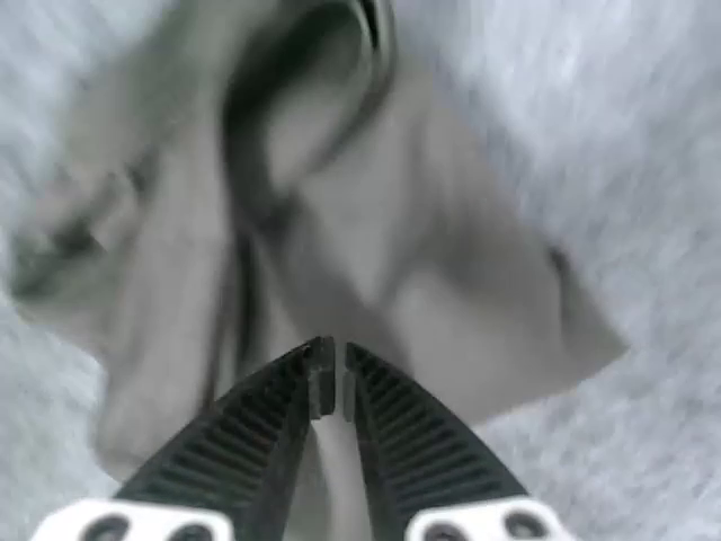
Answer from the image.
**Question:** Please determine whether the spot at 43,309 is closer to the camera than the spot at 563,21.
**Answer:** nope

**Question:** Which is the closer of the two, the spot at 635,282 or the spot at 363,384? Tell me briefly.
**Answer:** The spot at 363,384 is closer to the camera.

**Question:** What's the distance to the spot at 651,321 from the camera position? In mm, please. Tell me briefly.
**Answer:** The spot at 651,321 sits about 180 millimetres away.

